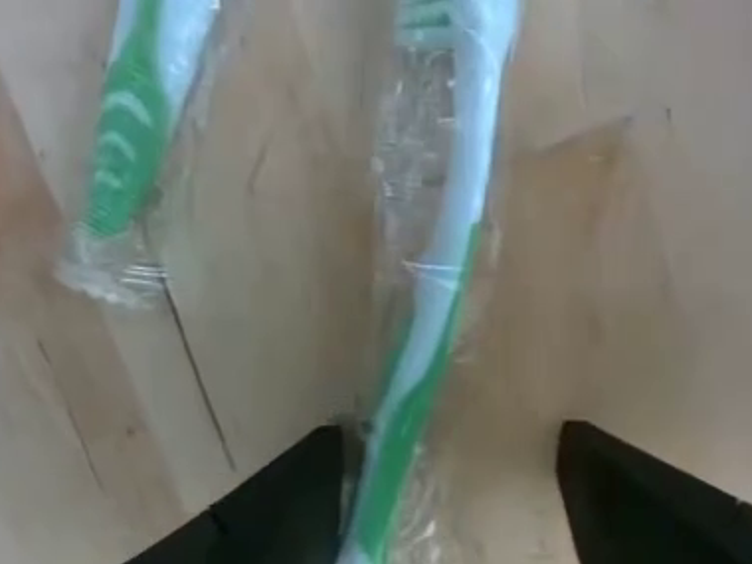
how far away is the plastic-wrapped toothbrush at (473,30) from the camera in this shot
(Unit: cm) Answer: approximately 8.1 centimetres
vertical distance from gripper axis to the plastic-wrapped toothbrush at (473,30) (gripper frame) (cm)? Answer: 6.5 centimetres up
